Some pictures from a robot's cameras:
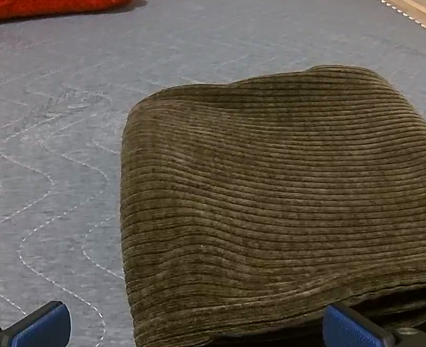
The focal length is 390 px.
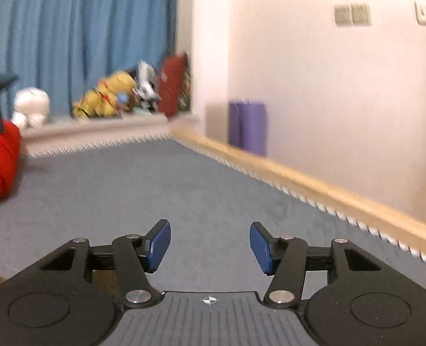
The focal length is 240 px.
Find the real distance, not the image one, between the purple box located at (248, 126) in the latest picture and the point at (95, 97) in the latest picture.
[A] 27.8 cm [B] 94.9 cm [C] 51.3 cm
B
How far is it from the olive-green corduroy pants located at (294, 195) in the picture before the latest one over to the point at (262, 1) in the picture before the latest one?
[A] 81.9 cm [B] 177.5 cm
A
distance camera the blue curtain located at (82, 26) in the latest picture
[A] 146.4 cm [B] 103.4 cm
A
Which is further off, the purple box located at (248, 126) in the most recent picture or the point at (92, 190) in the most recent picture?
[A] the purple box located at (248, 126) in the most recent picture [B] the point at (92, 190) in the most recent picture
A
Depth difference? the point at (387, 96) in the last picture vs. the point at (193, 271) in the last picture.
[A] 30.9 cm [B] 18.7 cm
A
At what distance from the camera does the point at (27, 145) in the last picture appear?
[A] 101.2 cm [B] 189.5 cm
A
